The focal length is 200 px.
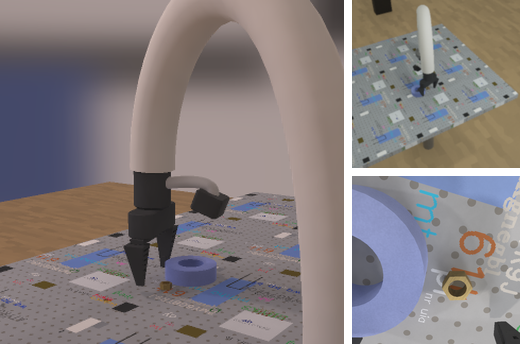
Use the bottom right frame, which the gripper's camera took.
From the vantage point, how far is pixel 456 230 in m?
0.093

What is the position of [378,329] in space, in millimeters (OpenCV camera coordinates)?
(-25, 31, 91)

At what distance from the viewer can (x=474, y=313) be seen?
0.109 meters

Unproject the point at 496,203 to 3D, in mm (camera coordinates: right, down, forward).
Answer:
(27, -25, 88)

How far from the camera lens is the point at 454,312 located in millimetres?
109

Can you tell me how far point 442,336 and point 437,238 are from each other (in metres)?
0.057

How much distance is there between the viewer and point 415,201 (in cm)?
8.9

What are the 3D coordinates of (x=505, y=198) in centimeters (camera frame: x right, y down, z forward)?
(3.1, -2.7, 8.7)

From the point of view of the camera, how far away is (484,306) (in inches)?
4.21

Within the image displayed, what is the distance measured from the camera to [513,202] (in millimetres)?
87

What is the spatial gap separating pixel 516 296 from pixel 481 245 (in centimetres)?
3.5

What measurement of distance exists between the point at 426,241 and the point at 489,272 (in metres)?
0.035

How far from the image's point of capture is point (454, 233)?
0.094 m

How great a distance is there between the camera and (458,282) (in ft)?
0.336

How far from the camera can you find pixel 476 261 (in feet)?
0.321
